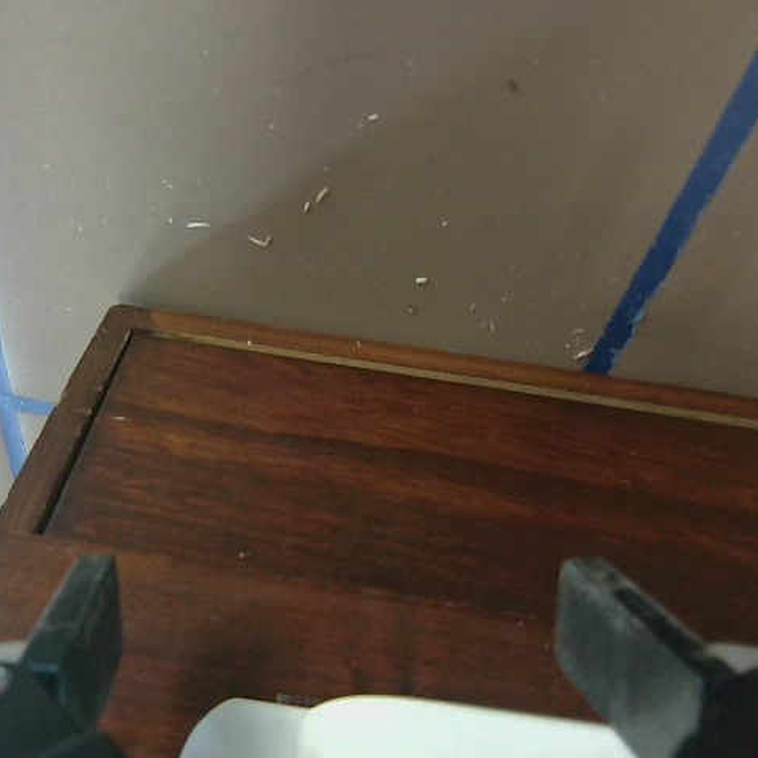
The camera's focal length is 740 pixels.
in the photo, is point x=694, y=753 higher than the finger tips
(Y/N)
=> N
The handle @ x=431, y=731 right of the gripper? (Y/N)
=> Y
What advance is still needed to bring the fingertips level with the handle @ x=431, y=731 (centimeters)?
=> ~1.3 cm
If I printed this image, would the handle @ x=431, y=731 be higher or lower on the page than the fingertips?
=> lower
